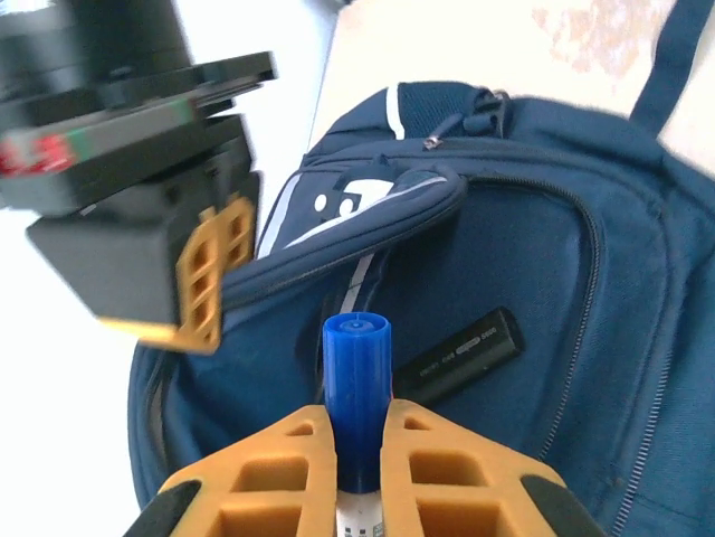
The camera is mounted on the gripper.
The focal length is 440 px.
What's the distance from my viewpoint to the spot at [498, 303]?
The depth is 19.9 cm.
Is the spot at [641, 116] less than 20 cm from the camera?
no
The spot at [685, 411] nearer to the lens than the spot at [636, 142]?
yes
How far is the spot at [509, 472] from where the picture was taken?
6.3 cm, roughly.
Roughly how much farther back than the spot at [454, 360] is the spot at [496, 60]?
Around 18.8 cm deeper.
